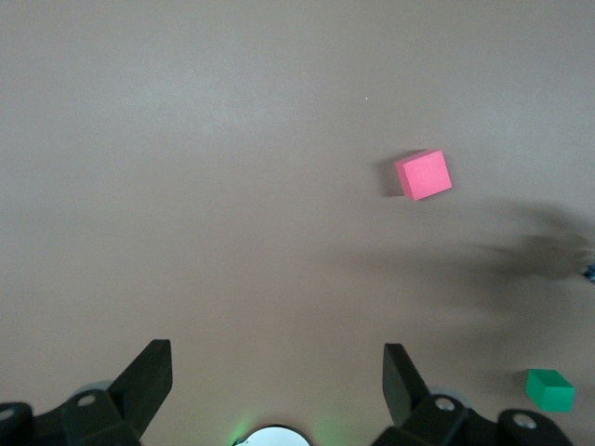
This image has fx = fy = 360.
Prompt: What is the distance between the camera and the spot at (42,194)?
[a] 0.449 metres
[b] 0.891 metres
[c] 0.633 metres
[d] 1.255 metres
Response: c

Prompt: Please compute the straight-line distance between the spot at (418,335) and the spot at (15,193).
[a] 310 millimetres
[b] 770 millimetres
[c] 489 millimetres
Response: b

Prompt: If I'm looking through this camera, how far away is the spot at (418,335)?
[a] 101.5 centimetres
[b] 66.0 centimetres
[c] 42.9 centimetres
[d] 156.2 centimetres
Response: b

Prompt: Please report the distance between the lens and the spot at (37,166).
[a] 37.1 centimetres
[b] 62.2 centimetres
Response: b

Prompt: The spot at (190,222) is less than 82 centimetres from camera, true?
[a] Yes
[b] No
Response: a

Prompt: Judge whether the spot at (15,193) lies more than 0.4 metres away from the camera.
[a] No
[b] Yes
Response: b

